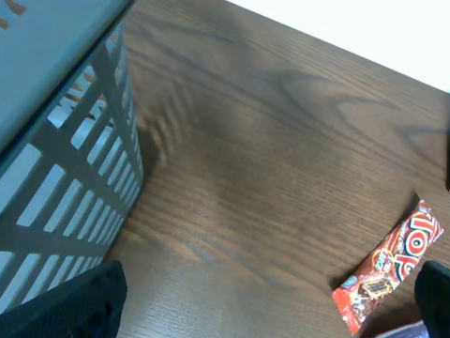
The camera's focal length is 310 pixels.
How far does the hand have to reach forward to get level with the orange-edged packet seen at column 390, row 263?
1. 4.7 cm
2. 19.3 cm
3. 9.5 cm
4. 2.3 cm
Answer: 2. 19.3 cm
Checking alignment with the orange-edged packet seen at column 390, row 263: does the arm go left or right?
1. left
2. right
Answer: 2. right
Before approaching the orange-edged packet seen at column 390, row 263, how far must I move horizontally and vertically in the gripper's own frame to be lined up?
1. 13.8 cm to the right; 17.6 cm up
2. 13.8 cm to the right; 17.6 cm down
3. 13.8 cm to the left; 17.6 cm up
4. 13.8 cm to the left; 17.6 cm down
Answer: 2. 13.8 cm to the right; 17.6 cm down
